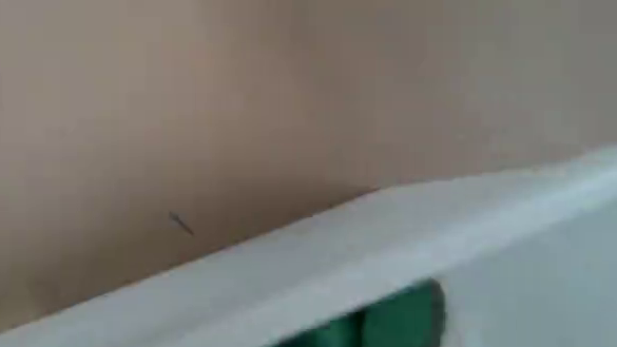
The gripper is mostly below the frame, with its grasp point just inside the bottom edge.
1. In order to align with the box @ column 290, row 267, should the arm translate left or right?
right
